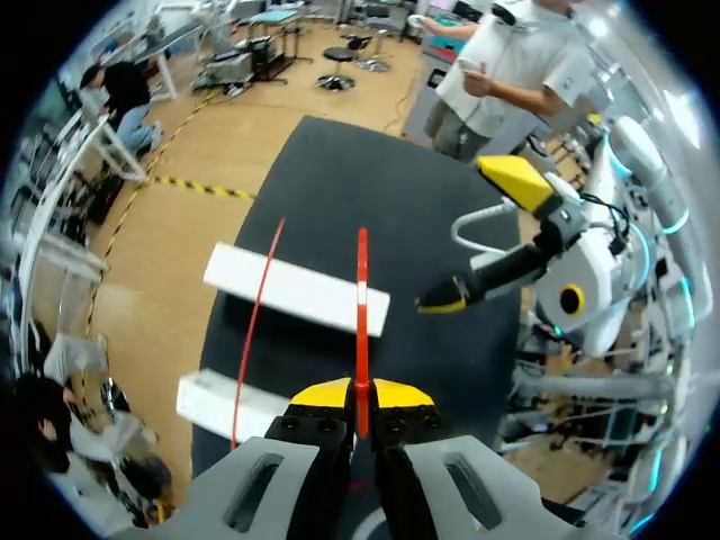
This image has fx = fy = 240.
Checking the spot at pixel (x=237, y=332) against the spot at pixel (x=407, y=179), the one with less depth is the spot at pixel (x=237, y=332).
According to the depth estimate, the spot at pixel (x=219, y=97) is 55.6 inches from the camera.
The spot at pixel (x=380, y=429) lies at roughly 2.4 inches from the camera.
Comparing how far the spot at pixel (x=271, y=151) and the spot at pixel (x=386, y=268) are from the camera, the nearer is the spot at pixel (x=386, y=268).
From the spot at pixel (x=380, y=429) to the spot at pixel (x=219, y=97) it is 101.4 inches.
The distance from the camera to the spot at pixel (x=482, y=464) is 1.7 inches.
